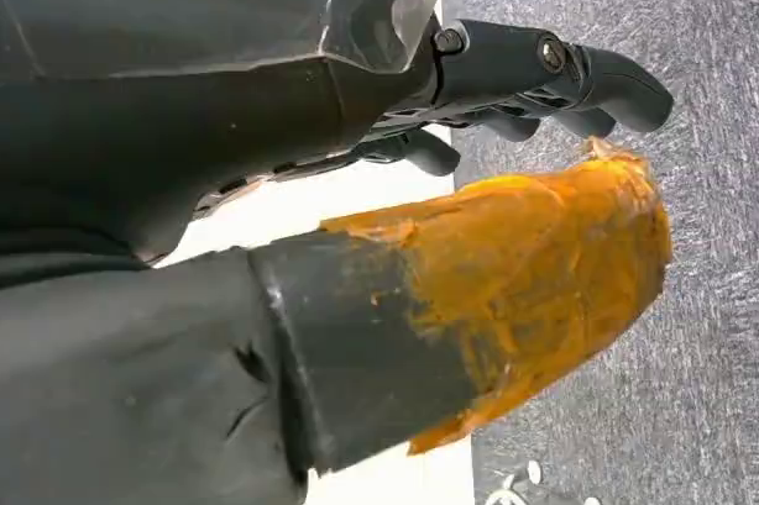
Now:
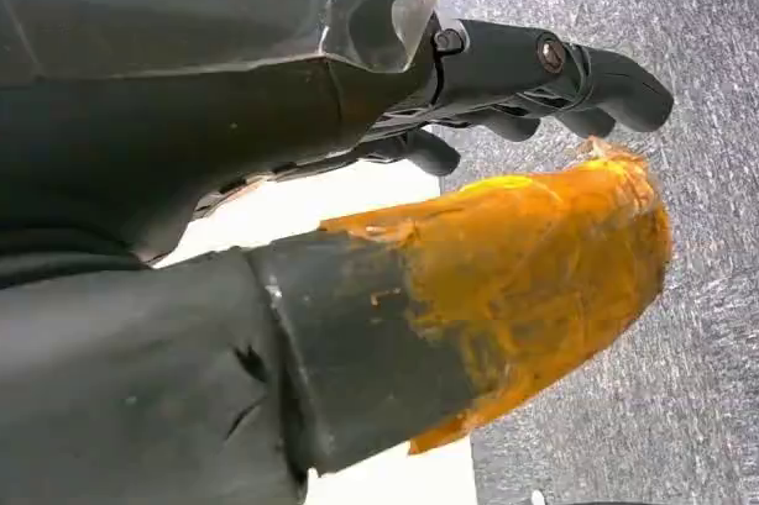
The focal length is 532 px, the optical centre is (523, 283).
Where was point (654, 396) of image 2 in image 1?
[663, 383]
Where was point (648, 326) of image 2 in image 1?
[662, 311]
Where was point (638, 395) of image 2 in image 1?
[646, 380]
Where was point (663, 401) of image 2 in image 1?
[671, 389]
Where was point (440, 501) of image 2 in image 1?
[436, 463]
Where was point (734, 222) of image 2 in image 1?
out of view
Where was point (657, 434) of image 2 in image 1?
[662, 420]
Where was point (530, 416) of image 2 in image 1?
hidden
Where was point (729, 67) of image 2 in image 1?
out of view
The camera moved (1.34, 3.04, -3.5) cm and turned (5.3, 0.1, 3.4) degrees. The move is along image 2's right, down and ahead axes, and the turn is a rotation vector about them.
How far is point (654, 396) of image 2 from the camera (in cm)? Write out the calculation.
Match in image 1: (663, 383)
Lens distortion: small
With the camera's turn undone = (663, 383) rotated by (-5.3, -0.1, -3.4) degrees = (672, 426)
Shift in y = 426 - 396 = 30 px
Pixels from centre = 426 - 283 = 143 px
Depth = (focal length * move down - pixels from centre * move ahead) / shift = (532 * 3.04 - 143 * (-3.5)) / 30 = (1617.28 - (-500.5)) / 30 = 2117.78 / 30 = 70.6 cm
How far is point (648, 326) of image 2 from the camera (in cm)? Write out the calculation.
Match in image 1: (662, 311)
Lens distortion: small
With the camera's turn undone = (662, 311) rotated by (-5.3, -0.1, -3.4) degrees = (665, 352)
Shift in y = 352 - 326 = 26 px
Pixels from centre = 352 - 283 = 69 px
Depth = (focal length * move down - pixels from centre * move ahead) / shift = (532 * 3.04 - 69 * (-3.5)) / 26 = (1617.28 - (-241.5)) / 26 = 1858.78 / 26 = 71.5 cm
